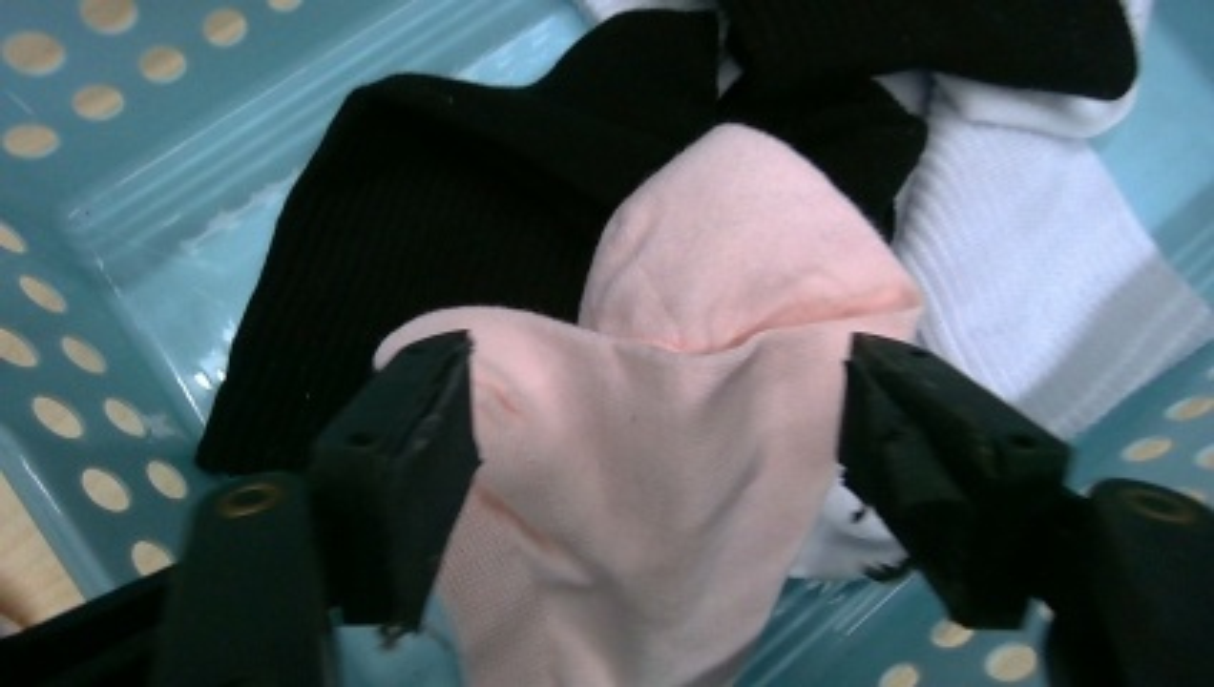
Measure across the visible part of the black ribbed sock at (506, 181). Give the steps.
Actual span ≈ 12.2 cm
Opposite edges: (242, 326), (714, 68)
Apparent span = sqrt((714 - 242)^2 + (326 - 68)^2) = 538 px
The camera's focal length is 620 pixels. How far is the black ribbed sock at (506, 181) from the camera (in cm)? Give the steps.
Distance from the camera = focal length * actual span / apparent span = 620 * 12.2 / 538 = 14.1 cm
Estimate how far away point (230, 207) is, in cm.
14.8
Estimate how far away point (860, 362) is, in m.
0.09
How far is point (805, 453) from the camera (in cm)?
12.1
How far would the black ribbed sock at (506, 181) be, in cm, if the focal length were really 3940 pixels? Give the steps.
Distance from the camera = focal length * actual span / apparent span = 3940 * 12.2 / 538 = 89.3 cm
